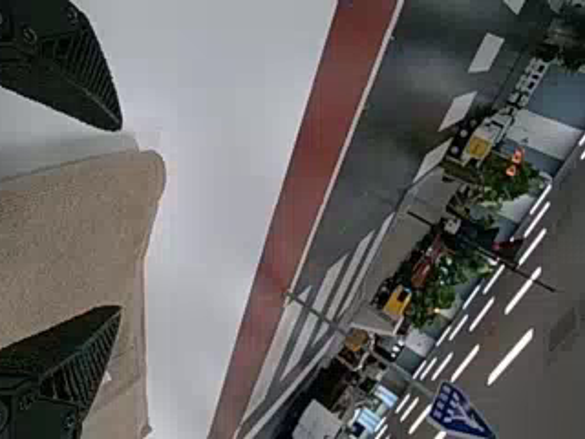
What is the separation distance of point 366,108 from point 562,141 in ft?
37.526

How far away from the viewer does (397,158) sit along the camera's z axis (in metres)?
4.729

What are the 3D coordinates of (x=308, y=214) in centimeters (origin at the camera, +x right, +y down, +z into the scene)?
(12.1, -3.7, 320.5)

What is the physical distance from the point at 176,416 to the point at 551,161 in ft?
44.862

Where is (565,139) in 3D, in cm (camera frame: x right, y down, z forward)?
(792.0, -231.4, 1179.5)

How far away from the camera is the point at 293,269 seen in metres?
3.573

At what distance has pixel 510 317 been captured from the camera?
7044mm

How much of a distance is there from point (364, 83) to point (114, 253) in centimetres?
277.6

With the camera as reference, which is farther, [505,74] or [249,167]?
[505,74]

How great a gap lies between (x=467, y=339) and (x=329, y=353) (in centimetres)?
299.7

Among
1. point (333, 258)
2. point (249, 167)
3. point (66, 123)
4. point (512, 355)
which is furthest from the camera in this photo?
point (512, 355)

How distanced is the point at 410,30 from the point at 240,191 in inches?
121.87

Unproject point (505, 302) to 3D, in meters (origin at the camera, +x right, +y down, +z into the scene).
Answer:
(4.019, 1.575, 7.662)

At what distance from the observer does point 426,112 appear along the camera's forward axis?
4867 millimetres

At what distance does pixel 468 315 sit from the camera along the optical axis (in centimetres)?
930.6

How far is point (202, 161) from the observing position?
15.81 inches

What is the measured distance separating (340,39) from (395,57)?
3.329ft

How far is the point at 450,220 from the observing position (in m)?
9.237

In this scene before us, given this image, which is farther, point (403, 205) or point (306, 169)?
point (403, 205)

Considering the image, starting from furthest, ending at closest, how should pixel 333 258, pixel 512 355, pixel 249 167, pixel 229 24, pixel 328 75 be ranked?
pixel 512 355, pixel 333 258, pixel 328 75, pixel 249 167, pixel 229 24

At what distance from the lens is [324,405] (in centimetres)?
785.6

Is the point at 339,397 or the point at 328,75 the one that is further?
the point at 339,397

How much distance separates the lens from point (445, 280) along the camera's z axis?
959.9 cm
